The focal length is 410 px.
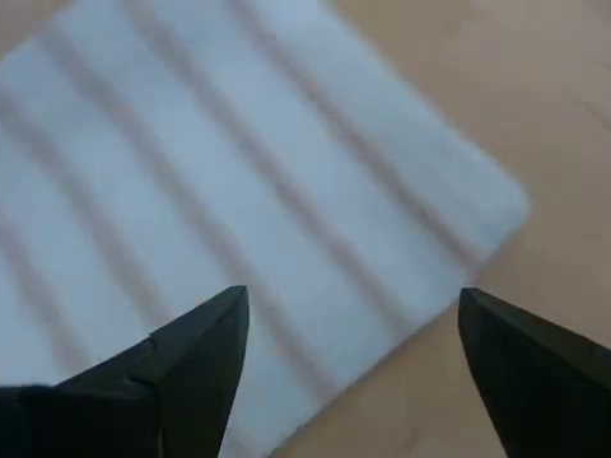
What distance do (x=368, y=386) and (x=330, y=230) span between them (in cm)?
5.6

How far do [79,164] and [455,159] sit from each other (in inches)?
5.85

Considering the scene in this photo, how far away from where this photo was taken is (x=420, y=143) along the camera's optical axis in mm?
155

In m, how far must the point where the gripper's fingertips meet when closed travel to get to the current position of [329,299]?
0.038

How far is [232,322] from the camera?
0.088 m

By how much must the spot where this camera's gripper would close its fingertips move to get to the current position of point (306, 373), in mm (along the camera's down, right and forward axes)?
(31, -14, 33)

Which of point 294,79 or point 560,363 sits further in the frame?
point 294,79

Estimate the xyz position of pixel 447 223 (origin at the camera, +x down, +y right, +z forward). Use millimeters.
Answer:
(-2, 52, 148)

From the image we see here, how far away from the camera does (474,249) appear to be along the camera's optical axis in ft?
0.478

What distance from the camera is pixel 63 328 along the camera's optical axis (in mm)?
153

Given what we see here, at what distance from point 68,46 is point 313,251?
0.463 feet

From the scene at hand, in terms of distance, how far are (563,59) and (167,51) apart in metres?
0.161

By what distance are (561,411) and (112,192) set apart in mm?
160

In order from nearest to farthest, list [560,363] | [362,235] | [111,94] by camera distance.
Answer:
[560,363] < [362,235] < [111,94]

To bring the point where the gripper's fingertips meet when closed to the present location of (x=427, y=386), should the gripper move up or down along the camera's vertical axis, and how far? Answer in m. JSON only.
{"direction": "down", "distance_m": 0.034}

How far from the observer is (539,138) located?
153 mm

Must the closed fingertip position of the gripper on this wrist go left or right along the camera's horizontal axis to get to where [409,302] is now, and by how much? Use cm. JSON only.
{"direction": "right", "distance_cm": 2.2}

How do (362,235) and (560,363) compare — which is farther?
(362,235)

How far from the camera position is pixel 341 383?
0.140 metres

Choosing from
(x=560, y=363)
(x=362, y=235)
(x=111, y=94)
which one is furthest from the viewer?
(x=111, y=94)

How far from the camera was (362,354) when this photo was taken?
14.1 centimetres

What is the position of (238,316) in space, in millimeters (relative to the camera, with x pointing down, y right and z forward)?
(19, -15, 92)

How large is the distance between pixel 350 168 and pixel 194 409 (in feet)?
0.346

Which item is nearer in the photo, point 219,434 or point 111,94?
point 219,434

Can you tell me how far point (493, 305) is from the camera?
8.9cm

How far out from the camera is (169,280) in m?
0.153

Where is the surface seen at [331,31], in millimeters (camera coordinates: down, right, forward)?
(-82, 11, 169)
